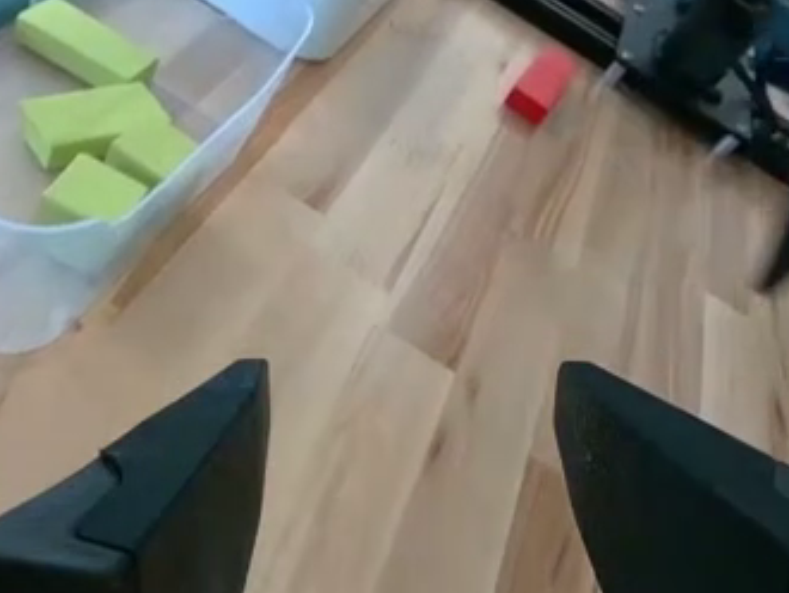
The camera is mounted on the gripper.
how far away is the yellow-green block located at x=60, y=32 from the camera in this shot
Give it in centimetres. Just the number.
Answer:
36.1
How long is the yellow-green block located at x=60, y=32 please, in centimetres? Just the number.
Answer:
6.4
